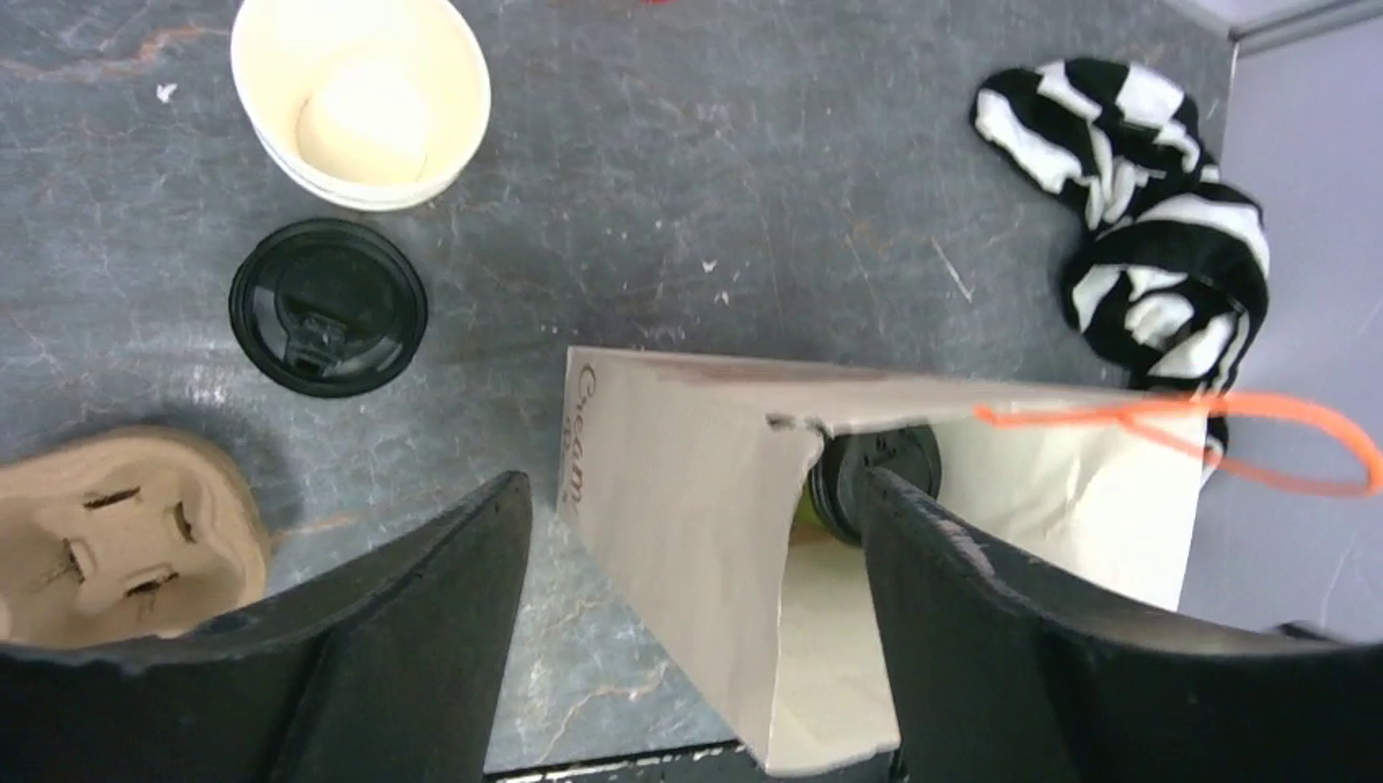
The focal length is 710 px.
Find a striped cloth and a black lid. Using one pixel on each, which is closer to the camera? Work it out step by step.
Striped cloth: pixel (1086, 121), depth ≈ 59.7 cm
Black lid: pixel (328, 300), depth ≈ 37.7 cm
Comparison: 37.7 < 59.7
Closer to the camera: black lid
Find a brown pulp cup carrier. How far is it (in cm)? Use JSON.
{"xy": [131, 534], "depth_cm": 33.5}
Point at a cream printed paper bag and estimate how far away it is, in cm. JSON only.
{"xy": [693, 431], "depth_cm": 28.0}
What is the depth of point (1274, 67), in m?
0.759
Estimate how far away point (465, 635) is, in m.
0.103
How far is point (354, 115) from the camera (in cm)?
29.8
